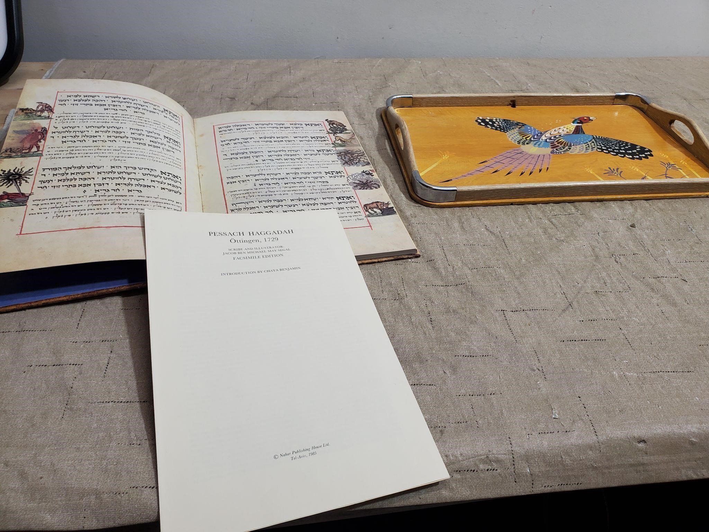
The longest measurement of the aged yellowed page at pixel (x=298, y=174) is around 11in.
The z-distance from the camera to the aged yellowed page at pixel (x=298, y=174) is 30in.
